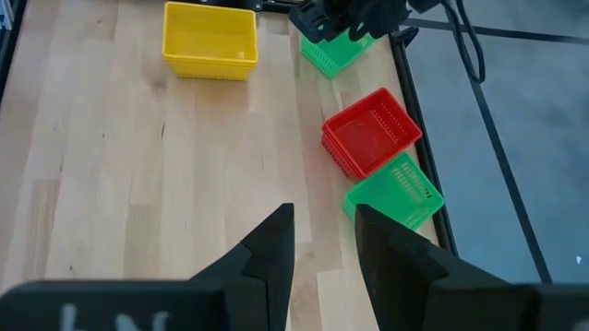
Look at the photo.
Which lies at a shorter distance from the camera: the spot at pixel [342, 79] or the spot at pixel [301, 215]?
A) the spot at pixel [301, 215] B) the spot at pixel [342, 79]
A)
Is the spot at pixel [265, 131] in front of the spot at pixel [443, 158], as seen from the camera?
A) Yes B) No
A)
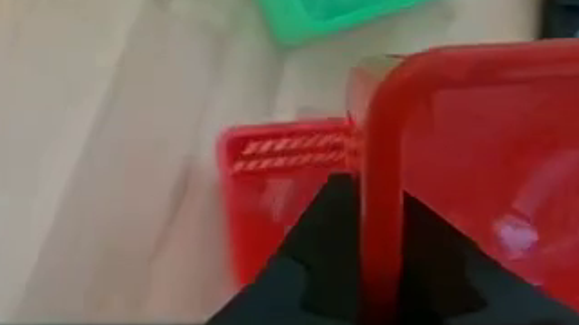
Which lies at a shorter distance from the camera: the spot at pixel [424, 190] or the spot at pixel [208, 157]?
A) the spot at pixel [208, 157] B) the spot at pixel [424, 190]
B)
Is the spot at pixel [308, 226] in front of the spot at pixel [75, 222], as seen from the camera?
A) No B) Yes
B)
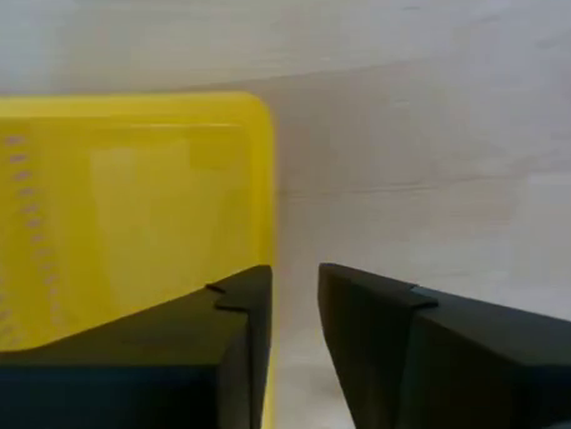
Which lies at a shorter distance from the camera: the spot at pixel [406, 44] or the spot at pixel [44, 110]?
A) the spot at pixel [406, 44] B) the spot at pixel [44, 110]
B)
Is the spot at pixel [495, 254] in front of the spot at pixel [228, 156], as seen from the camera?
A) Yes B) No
B)
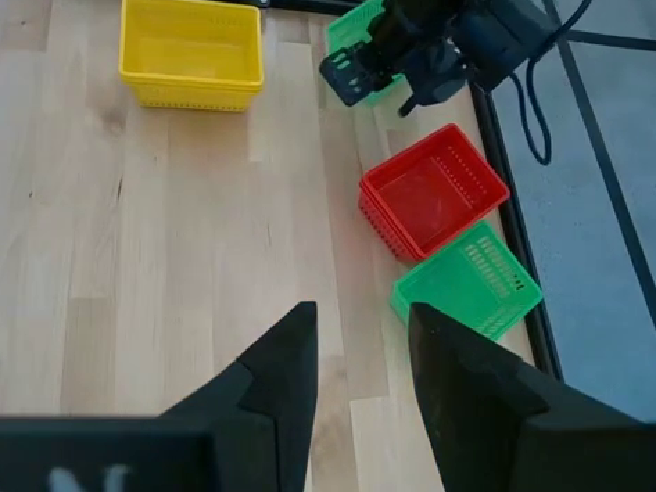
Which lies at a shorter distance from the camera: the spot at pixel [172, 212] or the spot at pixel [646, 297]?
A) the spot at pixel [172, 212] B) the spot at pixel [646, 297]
A)
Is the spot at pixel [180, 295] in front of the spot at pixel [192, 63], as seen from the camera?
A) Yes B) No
A)
